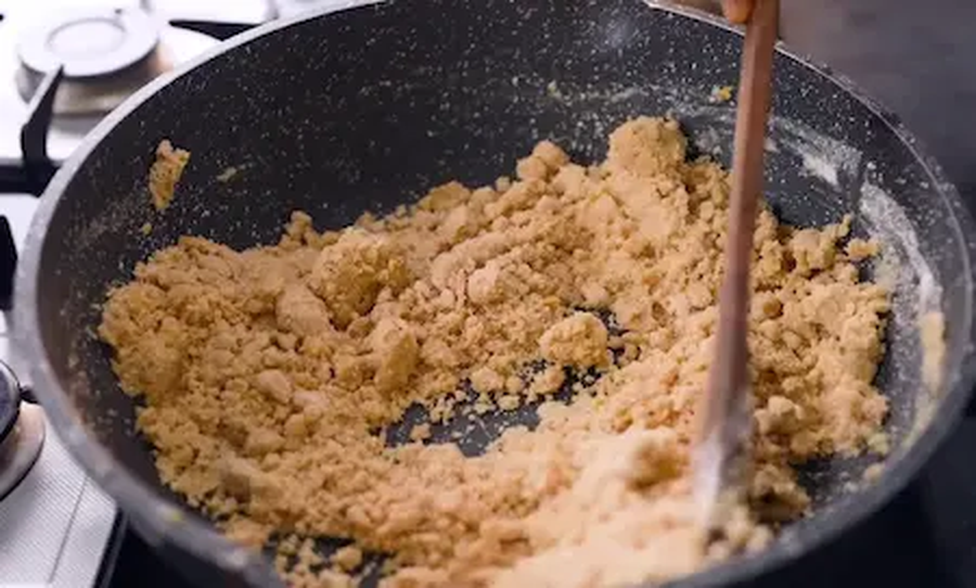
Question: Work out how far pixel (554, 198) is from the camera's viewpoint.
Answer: about 712 mm

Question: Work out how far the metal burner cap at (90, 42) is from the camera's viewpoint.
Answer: about 754 mm

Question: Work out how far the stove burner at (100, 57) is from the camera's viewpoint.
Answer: about 745 mm

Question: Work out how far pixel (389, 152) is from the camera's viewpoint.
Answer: about 729 mm

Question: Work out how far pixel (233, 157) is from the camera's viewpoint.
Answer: about 703 mm

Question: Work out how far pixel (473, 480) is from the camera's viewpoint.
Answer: about 624 mm

